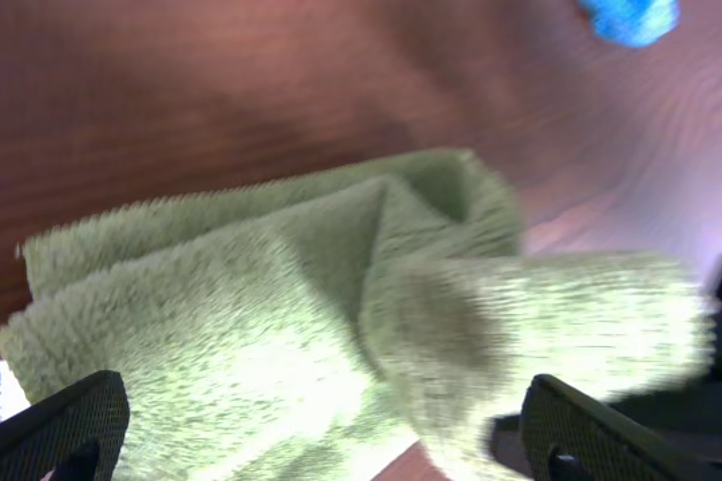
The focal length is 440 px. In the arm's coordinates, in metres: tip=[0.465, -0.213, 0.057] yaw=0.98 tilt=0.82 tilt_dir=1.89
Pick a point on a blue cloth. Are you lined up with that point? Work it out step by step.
Blue cloth: at (633, 22)
Where the gripper would land if it went straight down: (231, 368)
Offset right in the image: about 0.295 m
Offset up in the image: about 0.230 m
Image right, in the arm's axes = (cos(yaw), sin(yaw)) = (cos(0.98), sin(0.98)) = (0.557, 0.830)
Image up, in the arm's axes = (-sin(yaw), cos(yaw)) = (-0.830, 0.557)
Move = offset right * image right + offset up * image up = 0.295 * (0.557, 0.830) + 0.230 * (-0.830, 0.557) = (-0.027, 0.373) m
Target = tip + move = (0.465, -0.213) + (-0.027, 0.373) = (0.438, 0.160) m
Length of the move = sqrt((-0.027)^2 + 0.373^2) = 0.374 m
Lined up (within 0.02 m)? 0.374 >= 0.02, so no
